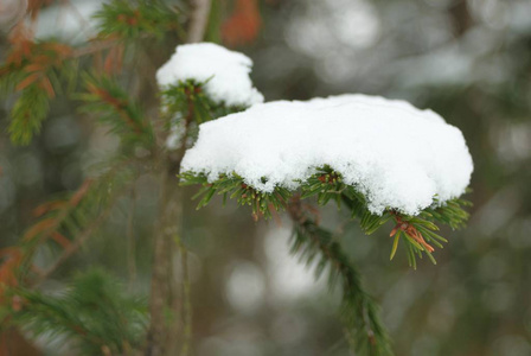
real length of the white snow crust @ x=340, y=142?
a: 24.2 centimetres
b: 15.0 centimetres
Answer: b
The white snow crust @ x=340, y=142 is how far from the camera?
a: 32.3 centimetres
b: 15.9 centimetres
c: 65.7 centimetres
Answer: a
